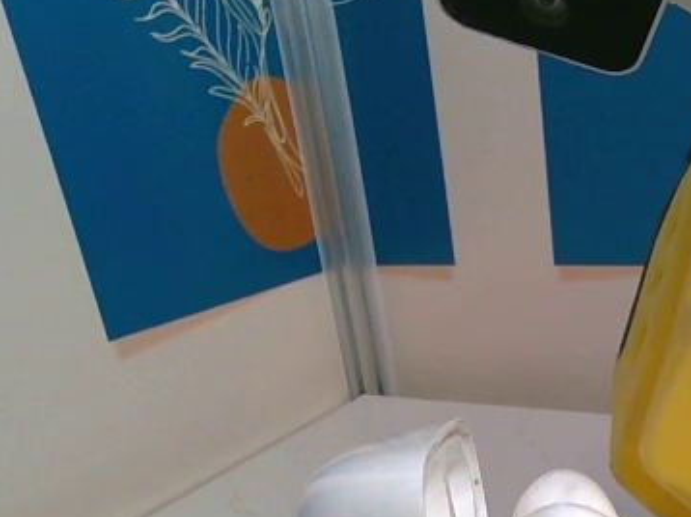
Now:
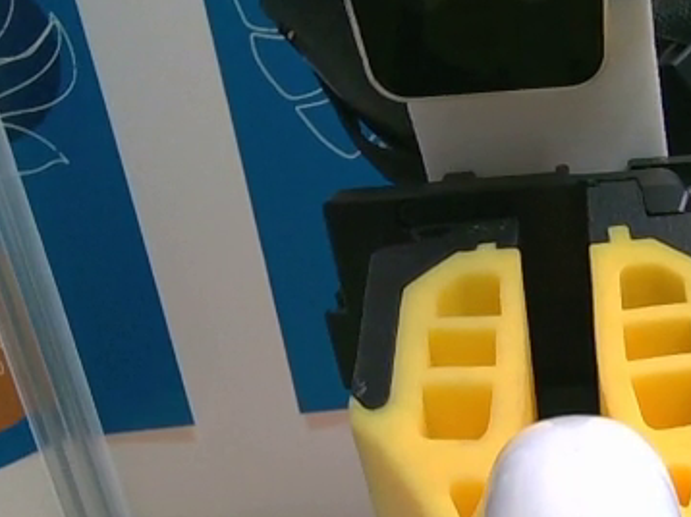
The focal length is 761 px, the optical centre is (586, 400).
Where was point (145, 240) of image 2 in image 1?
[433, 76]
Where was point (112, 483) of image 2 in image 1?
[379, 311]
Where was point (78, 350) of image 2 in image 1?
[363, 181]
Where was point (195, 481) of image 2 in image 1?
[450, 320]
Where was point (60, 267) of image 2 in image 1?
[357, 99]
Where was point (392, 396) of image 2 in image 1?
moved
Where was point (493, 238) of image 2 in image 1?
moved
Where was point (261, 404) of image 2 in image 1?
[519, 251]
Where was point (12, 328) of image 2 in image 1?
[313, 154]
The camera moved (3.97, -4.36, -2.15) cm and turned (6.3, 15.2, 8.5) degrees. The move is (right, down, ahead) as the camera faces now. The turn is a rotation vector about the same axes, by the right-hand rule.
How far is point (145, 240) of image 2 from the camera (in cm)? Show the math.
Same point in image 1: (433, 76)
Lens distortion: small
With the camera's turn undone = (433, 76) rotated by (-6.3, -15.2, -8.5) degrees = (172, 186)
Parallax in y = 186 − 240 = -54 px
Pixels from centre = 186 − 400 = -214 px
Depth = (focal length × move down − pixels from centre × move ahead) ÷ parallax = (761 × (-4.36) − (-214) × (-2.15)) ÷ (-54) = (-3317.96 − 460.1) ÷ (-54) = -3778.06 ÷ (-54) = 70.0 cm
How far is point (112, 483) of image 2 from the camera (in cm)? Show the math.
Same point in image 1: (379, 311)
Lens distortion: small
With the camera's turn undone = (379, 311) rotated by (-6.3, -15.2, -8.5) degrees = (135, 441)
Parallax in y = 441 − 483 = -42 px
Pixels from centre = 441 − 400 = 41 px
Depth = (focal length × move down − pixels from centre × move ahead) ÷ parallax = (761 × (-4.36) − 41 × (-2.15)) ÷ (-42) = (-3317.96 − (-88.15)) ÷ (-42) = -3229.81 ÷ (-42) = 76.9 cm
